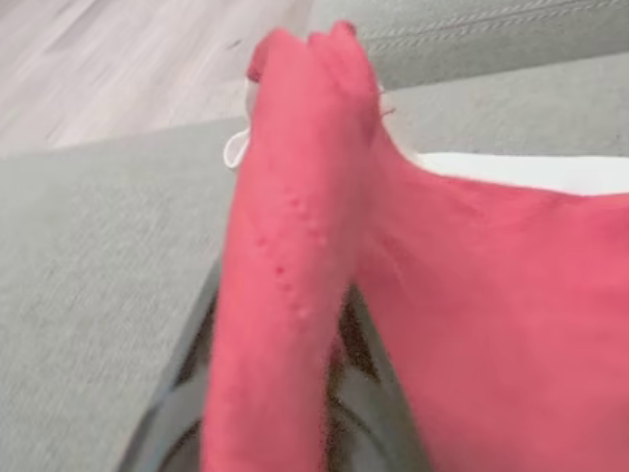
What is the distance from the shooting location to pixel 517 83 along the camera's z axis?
1.052 ft

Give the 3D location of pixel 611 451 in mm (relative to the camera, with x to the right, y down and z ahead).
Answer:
(55, 40, 147)

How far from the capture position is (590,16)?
1.482 ft

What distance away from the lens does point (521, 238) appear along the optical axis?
0.620 ft

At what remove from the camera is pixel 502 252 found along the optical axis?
18.6 centimetres

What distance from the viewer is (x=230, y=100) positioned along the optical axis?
1258mm

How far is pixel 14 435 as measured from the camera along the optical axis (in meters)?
0.244

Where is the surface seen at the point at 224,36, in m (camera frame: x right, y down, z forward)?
(-0.175, -0.387, 1.472)

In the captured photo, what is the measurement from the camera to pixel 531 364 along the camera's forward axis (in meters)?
0.162

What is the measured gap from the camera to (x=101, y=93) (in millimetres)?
1475

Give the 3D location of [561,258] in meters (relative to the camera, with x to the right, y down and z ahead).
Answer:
(0.057, 0.005, 0.182)

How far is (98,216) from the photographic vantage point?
343 millimetres
